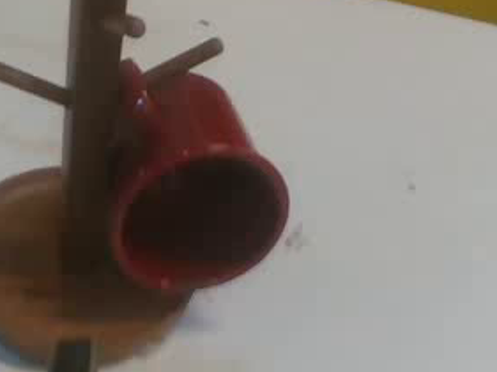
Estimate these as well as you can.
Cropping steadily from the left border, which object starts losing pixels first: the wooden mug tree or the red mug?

The wooden mug tree

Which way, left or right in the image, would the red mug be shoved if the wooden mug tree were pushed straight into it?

Right

